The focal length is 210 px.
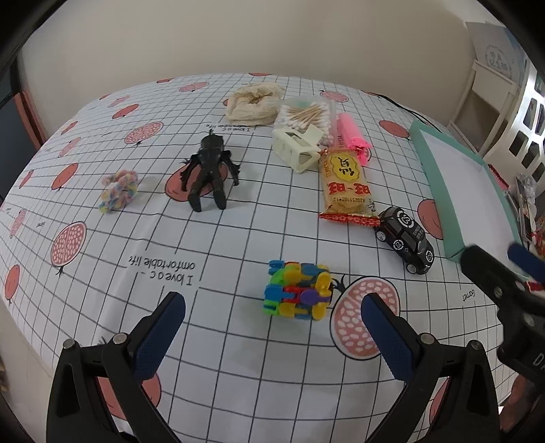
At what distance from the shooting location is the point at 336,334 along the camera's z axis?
0.446 feet

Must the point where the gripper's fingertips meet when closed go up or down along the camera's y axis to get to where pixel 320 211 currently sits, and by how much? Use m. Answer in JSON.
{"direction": "up", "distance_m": 0.056}

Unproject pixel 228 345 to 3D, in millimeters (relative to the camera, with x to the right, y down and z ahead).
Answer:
(-30, 77, 129)

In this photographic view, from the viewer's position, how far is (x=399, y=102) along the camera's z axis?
46.6 cm

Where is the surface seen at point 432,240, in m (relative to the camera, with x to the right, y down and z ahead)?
(0.179, 0.008, 0.183)

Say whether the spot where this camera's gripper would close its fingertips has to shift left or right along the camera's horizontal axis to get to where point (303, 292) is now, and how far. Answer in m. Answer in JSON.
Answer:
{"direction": "right", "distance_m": 0.018}

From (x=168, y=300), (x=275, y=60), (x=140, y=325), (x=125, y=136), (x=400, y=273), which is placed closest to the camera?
(x=140, y=325)

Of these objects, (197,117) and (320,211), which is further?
(197,117)

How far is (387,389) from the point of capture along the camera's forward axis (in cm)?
11.0

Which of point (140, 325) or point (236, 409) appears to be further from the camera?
point (236, 409)

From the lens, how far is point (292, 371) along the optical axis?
12.1 centimetres

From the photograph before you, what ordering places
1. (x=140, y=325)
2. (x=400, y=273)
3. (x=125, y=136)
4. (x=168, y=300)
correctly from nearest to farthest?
(x=140, y=325)
(x=168, y=300)
(x=400, y=273)
(x=125, y=136)

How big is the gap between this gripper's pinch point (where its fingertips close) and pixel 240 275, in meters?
0.04

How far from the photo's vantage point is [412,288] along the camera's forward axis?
0.508 feet

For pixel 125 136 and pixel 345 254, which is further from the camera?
pixel 125 136

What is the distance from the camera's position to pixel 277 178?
212mm

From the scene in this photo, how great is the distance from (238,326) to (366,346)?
9.7cm

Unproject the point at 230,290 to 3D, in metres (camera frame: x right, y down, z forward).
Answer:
(-0.031, 0.042, 0.150)

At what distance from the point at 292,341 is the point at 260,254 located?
0.07 metres

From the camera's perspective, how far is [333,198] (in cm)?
17.3

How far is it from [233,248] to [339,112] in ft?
1.01

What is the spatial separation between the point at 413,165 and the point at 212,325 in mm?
328

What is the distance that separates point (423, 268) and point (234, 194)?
0.19 m

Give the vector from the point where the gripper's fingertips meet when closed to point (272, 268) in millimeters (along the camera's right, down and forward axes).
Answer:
(1, -12, 7)

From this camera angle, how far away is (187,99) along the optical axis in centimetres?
32.6

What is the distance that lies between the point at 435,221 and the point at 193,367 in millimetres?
286

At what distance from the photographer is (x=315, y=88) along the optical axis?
0.38 metres
